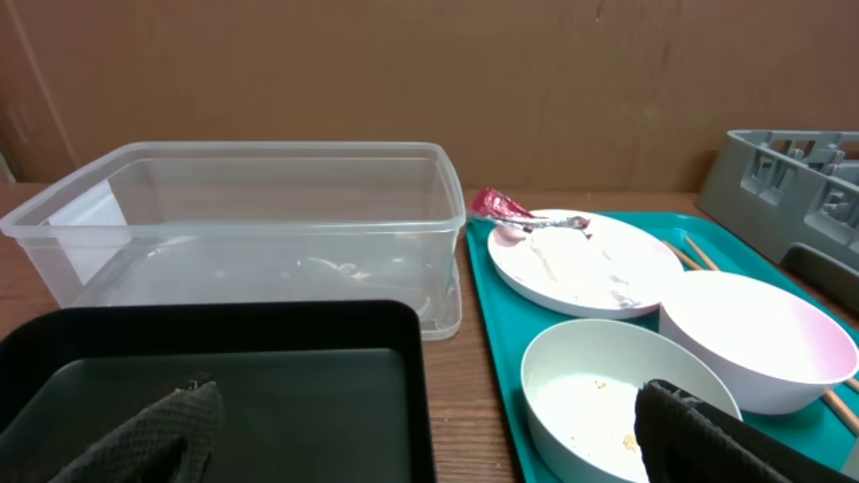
Q: lateral offset of the rice bowl at (604, 396) from the end effector's fingertips. Answer in m. Roughly is fine.
Best guess: 0.12 m right.
Q: lateral offset of the black tray at (309, 409) from the end effector's fingertips. Answer in m. Roughly is fine.
Best guess: 0.08 m left.
How far is the rice bowl at (604, 396) in front of your fingers, counting only the gripper's forward direction? Answer in m. Roughly is fine.
Something like 0.15 m.
What vertical offset, in the gripper frame, lies between the black tray at (309, 409) and the gripper's approach axis? Answer in m. Roughly is fine.
0.15 m down relative to the gripper axis.
How far ahead of your fingertips is the black tray at (309, 409), counting only the way the gripper faces? Answer in m. Roughly is fine.
About 0.14 m.
